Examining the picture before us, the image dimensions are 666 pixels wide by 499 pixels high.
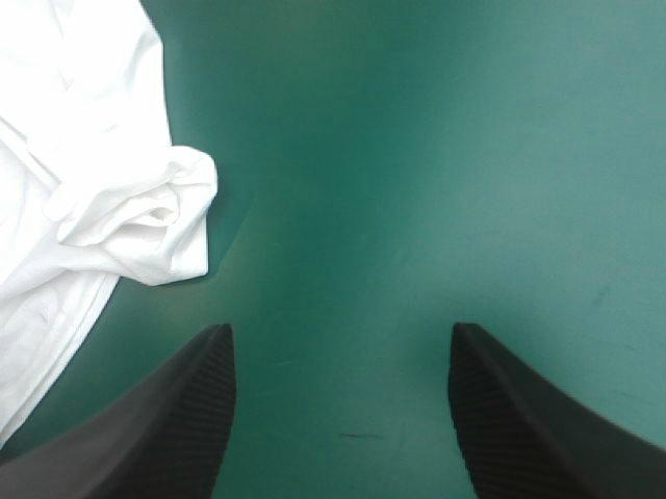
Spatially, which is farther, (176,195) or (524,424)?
(176,195)

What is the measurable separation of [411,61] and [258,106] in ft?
0.322

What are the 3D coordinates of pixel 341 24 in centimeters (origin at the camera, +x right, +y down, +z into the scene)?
(0.6, -12.3, 31.7)

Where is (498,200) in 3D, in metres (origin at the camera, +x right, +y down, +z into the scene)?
(0.088, -0.013, 0.272)

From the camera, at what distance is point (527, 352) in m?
0.255

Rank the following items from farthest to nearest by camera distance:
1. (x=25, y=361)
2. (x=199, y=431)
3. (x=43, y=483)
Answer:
(x=25, y=361)
(x=199, y=431)
(x=43, y=483)

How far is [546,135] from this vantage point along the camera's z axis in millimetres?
270

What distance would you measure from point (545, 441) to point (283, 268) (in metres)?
0.237

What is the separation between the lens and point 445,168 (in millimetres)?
283

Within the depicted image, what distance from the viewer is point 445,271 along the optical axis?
0.274 meters

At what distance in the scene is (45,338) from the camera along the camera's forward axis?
1.119 feet

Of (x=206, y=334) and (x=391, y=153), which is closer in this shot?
(x=206, y=334)

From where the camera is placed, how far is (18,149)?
13.76 inches

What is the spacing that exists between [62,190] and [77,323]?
94 mm

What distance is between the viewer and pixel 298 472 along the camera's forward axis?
0.918ft

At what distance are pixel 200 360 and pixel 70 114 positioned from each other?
28.8cm

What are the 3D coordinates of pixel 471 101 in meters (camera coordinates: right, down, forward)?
(0.077, -0.069, 0.285)

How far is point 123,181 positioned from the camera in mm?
296

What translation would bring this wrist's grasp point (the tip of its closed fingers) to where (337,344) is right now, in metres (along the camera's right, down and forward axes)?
(0.002, 0.034, 0.163)

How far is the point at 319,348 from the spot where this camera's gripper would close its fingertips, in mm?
169

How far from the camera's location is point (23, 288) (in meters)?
0.335

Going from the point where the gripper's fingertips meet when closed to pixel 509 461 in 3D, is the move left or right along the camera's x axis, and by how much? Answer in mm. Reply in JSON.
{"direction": "right", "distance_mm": 28}

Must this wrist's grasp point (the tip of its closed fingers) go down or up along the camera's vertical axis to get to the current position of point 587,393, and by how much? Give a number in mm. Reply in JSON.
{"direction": "down", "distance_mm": 47}

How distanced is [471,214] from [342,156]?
8.2 cm

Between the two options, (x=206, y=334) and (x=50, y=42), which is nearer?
(x=206, y=334)

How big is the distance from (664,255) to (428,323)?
0.116 metres

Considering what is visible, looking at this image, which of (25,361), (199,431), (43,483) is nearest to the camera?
(43,483)
